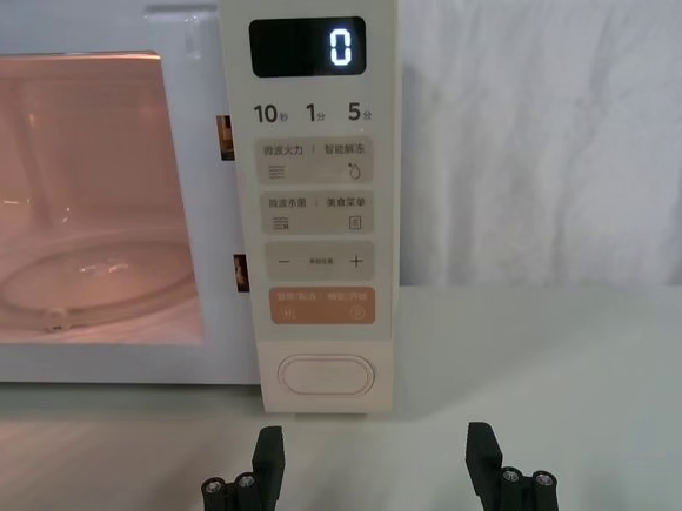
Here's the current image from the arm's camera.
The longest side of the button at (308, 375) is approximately 56mm.
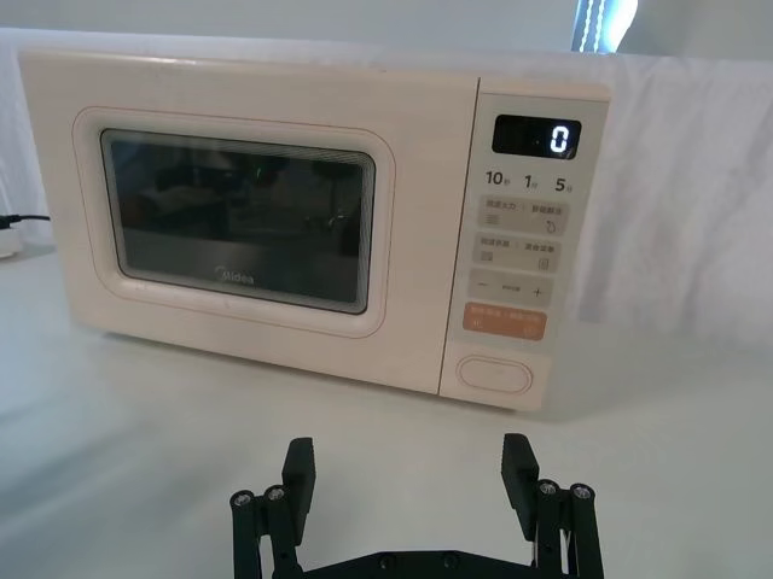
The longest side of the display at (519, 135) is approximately 51mm.
